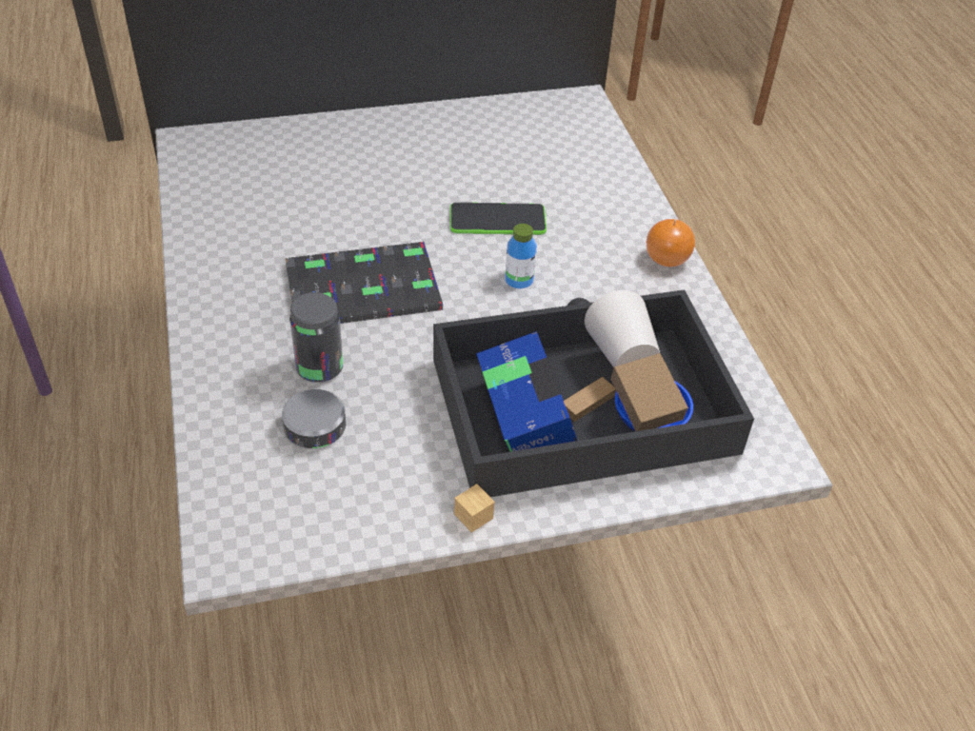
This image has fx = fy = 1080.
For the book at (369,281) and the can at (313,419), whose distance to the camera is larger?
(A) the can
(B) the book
B
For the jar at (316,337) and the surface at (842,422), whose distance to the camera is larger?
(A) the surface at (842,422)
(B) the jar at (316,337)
A
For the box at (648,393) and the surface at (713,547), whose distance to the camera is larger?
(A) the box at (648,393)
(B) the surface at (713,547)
B
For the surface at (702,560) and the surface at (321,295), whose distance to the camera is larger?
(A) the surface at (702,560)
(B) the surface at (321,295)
A
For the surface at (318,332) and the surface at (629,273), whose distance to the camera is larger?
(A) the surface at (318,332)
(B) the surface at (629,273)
B
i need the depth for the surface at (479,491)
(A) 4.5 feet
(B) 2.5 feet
A
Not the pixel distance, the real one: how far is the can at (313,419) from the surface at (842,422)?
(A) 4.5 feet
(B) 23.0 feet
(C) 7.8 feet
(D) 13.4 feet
A
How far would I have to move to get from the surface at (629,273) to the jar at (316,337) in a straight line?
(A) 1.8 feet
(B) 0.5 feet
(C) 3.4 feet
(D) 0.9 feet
A
